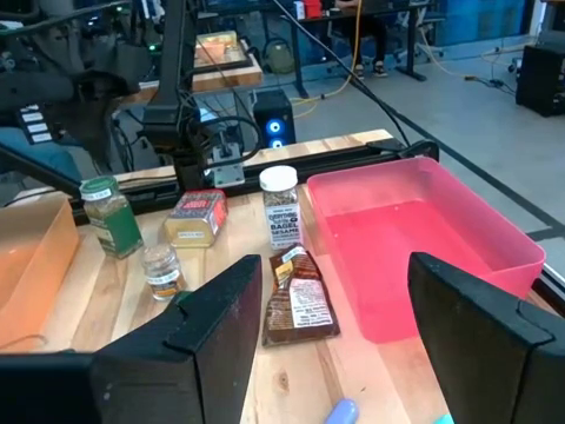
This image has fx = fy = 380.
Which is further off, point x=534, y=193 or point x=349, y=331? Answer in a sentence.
In this photo, of point x=534, y=193 and point x=349, y=331, the more distant one is point x=534, y=193.
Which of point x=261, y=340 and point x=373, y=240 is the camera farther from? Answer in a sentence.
Between point x=261, y=340 and point x=373, y=240, the more distant from the lens is point x=373, y=240.
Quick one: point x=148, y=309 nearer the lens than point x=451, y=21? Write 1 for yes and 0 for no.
1
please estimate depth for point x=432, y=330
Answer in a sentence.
Judging by eye, point x=432, y=330 is 97 mm from the camera.
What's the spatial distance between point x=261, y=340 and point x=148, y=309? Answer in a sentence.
As the crow flies, point x=261, y=340 to point x=148, y=309 is 150 mm.
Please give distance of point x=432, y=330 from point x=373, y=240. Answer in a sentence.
The direct distance between point x=432, y=330 and point x=373, y=240 works out to 434 mm.
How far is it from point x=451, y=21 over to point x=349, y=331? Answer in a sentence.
The direct distance between point x=451, y=21 and point x=349, y=331 works out to 5624 mm.
